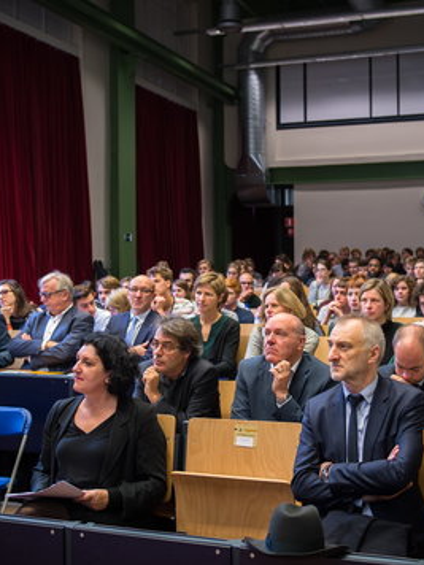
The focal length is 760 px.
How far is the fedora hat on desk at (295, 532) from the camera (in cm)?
179.7
